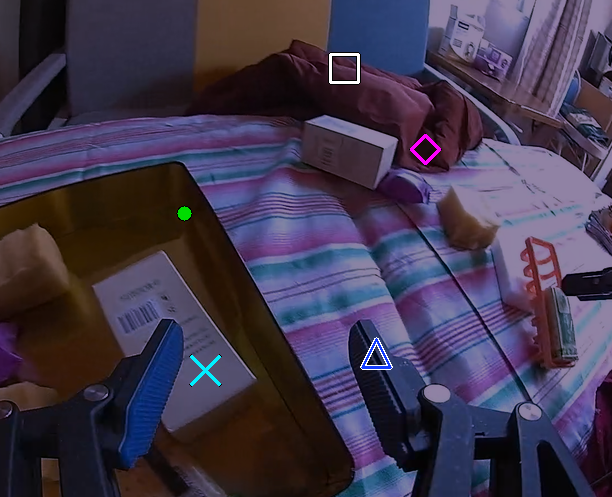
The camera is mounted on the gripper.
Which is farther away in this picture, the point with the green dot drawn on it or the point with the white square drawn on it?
The point with the white square drawn on it
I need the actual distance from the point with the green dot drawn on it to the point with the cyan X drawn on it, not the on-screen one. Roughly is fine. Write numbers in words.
Eighteen centimetres
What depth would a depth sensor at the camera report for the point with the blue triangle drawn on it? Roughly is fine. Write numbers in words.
Ten centimetres
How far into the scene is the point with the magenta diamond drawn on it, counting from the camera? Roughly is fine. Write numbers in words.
Forty-six centimetres
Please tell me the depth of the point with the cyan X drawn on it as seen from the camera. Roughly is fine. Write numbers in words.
Fifteen centimetres
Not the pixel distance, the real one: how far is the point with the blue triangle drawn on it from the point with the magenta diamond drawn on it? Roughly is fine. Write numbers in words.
Forty-three centimetres
